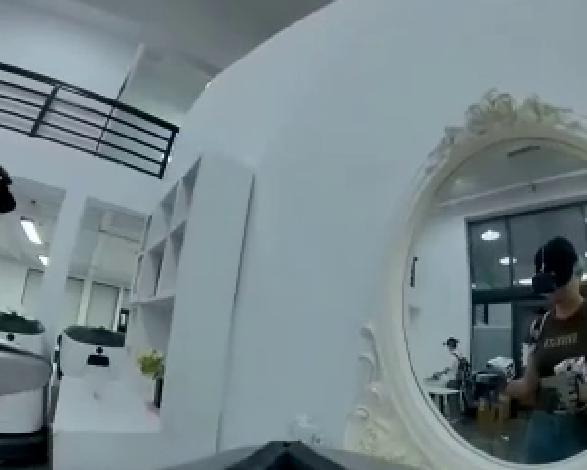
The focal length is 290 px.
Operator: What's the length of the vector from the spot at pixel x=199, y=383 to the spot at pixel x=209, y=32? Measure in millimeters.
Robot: ~4903 mm.
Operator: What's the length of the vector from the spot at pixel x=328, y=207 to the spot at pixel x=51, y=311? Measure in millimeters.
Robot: ~2882 mm.
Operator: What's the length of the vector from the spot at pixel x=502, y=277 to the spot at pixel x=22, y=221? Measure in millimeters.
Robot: ~5038 mm.
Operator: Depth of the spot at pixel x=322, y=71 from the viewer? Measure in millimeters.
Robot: ~1204 mm.
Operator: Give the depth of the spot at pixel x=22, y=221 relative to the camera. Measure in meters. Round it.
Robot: ~3.28 m.
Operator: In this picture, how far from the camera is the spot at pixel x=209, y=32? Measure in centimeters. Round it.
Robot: ~411 cm.
